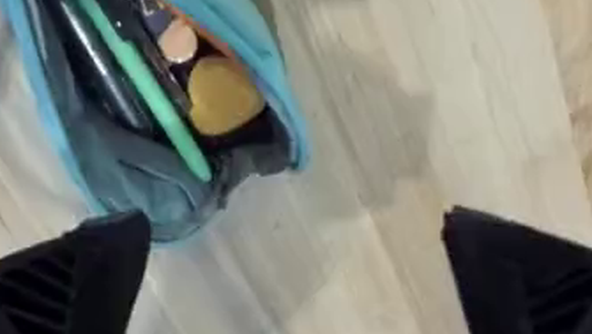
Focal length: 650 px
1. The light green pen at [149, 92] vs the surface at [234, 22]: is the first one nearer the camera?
No
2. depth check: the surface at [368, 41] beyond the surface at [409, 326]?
No
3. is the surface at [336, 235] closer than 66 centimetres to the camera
Yes
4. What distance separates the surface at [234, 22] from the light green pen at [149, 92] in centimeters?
6.9 centimetres
